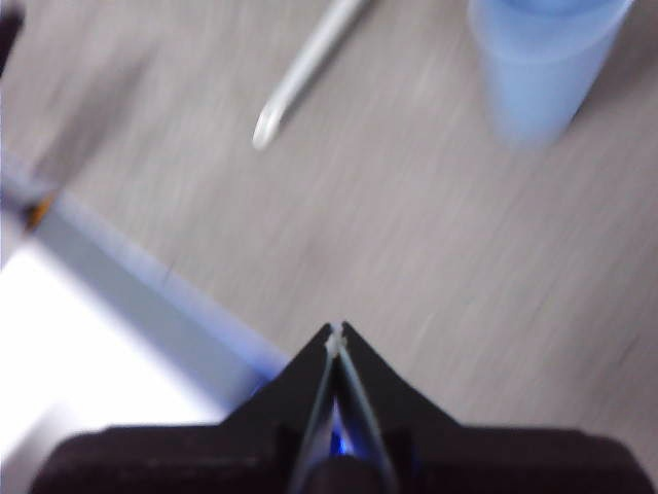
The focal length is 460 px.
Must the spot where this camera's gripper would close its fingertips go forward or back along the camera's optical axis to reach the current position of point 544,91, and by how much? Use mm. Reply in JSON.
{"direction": "forward", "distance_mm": 125}

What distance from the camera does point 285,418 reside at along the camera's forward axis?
8.1 cm

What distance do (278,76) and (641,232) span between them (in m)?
0.325

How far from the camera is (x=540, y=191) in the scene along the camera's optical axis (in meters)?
0.328

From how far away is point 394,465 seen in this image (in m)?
0.069

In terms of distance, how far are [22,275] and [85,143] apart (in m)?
0.148

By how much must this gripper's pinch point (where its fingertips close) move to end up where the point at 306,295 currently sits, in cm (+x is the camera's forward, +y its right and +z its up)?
(22.2, -2.3, -1.3)

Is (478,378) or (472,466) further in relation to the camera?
(478,378)

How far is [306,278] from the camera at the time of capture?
361 mm

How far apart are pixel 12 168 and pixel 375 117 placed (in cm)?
41.1

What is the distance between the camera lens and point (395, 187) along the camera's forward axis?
364 millimetres

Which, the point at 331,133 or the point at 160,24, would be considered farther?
the point at 160,24

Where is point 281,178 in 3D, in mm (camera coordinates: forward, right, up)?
(400, -48, 58)

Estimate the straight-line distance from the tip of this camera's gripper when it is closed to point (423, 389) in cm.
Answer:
19.6

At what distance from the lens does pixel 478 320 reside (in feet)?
1.024

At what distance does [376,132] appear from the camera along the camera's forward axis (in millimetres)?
386

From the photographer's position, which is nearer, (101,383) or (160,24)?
(101,383)

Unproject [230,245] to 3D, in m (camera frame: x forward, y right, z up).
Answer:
(0.392, -0.090, 0.000)

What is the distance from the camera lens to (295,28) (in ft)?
1.481

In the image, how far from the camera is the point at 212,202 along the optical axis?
0.414 m

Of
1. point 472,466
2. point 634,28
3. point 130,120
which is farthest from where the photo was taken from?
point 130,120

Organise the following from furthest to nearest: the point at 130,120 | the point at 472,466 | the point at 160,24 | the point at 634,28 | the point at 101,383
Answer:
the point at 160,24 → the point at 130,120 → the point at 101,383 → the point at 634,28 → the point at 472,466

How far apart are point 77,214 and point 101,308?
0.110 metres

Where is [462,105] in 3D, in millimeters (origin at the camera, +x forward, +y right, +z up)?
(369, 99, 111)

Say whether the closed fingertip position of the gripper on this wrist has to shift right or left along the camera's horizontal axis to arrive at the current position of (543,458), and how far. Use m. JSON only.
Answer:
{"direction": "right", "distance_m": 0.024}

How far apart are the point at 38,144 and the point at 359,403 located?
0.556 metres

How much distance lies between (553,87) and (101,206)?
403 millimetres
